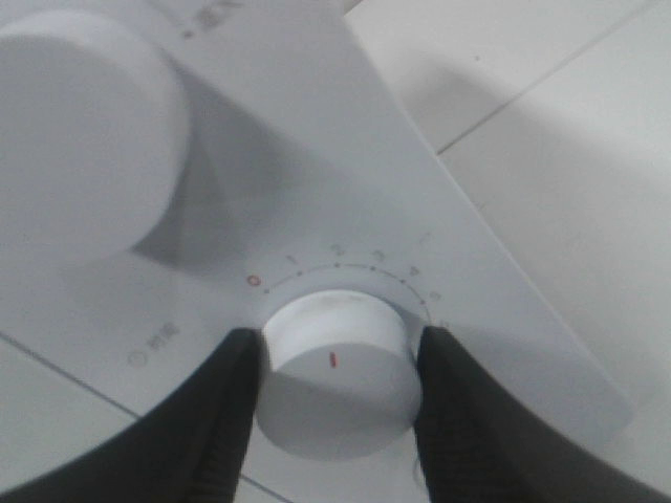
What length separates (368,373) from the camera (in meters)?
0.10

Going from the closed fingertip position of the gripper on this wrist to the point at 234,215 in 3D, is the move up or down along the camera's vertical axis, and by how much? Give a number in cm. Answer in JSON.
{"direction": "up", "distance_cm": 3.5}

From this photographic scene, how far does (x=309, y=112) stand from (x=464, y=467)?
0.221ft

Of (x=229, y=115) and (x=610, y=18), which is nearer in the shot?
(x=229, y=115)

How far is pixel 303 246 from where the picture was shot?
0.356 ft

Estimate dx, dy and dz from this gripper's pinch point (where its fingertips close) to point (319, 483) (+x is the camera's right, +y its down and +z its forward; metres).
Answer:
(-0.005, 0.037, 0.023)

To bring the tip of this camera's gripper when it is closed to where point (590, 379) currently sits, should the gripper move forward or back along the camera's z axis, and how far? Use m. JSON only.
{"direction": "forward", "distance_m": 0.022}

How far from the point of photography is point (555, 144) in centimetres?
29.9

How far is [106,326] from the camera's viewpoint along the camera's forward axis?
0.11 metres

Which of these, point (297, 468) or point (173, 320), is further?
point (297, 468)

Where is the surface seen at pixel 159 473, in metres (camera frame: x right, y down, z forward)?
(-0.021, 0.029, 0.063)

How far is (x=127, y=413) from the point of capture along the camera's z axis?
0.405 ft

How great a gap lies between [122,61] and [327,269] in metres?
0.06

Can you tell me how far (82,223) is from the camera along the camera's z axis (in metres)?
0.09

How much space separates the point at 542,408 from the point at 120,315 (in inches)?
4.36

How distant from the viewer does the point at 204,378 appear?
9.1 cm

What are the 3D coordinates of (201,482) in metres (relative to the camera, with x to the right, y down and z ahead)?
(-0.018, 0.034, 0.071)

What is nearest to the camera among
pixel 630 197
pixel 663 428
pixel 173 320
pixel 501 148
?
pixel 173 320

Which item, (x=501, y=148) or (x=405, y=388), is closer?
(x=405, y=388)

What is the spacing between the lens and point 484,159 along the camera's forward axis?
0.34m

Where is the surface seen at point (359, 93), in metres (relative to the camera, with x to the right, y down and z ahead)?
(0.004, -0.026, 0.098)

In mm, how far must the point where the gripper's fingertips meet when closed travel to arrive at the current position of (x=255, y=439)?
29

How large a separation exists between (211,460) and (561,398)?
10.3 cm

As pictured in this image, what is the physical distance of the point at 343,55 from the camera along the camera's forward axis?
9.5cm

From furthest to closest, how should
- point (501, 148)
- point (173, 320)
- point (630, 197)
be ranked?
point (501, 148)
point (630, 197)
point (173, 320)
